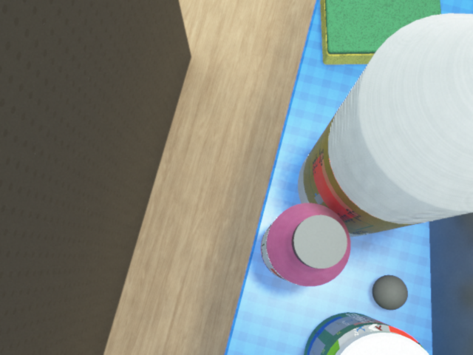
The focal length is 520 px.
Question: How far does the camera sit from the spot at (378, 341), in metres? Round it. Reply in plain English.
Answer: Somewhere near 0.33 metres.

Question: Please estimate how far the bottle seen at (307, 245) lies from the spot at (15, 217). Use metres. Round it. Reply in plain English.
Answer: Roughly 0.42 metres in a straight line.

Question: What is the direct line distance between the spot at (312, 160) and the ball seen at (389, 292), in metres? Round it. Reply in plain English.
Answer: Around 0.13 metres.

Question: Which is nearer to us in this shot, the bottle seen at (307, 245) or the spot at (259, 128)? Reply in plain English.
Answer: It's the bottle seen at (307, 245).

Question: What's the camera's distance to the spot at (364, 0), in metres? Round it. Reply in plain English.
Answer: It's about 0.45 metres away.

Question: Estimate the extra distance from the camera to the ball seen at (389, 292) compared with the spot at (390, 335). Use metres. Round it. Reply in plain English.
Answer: Estimated 0.08 metres.

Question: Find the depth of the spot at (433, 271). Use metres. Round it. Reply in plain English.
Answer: 0.43 metres.

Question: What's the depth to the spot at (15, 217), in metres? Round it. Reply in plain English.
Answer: Close to 0.59 metres.

